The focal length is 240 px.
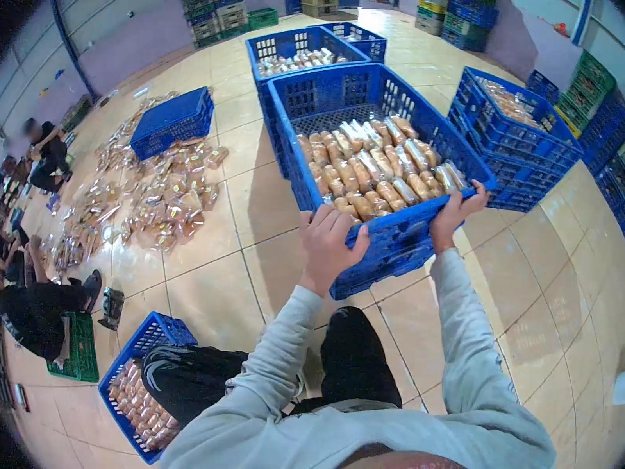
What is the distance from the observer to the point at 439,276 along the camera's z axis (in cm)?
39.5

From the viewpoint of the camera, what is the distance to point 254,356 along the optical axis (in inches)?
14.12

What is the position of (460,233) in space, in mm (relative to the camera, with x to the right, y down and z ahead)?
(656, -5, 926)

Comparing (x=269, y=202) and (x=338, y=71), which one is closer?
(x=338, y=71)

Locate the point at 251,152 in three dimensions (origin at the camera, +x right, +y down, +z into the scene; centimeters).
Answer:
(-33.3, -43.8, 121.1)

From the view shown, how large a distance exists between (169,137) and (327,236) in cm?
144.8

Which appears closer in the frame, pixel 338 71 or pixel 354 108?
pixel 338 71

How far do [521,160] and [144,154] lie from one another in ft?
6.885

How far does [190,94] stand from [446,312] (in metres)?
1.777

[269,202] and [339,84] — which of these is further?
[269,202]

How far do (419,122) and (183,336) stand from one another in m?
1.084

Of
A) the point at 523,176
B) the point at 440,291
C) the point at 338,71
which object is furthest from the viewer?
the point at 523,176

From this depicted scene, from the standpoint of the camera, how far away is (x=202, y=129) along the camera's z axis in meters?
1.273

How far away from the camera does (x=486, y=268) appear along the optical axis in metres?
0.837

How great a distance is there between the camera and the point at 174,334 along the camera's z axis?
718 mm

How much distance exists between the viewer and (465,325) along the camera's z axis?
31.3 centimetres

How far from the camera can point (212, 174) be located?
1168 mm

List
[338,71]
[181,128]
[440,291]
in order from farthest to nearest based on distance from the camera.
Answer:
[181,128] → [338,71] → [440,291]

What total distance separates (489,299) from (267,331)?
0.886 metres

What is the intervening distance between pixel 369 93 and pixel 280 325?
0.798m

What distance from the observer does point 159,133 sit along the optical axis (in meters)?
1.245

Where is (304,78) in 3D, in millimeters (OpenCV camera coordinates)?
(-33, -483, 630)

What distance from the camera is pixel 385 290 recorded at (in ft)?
2.747
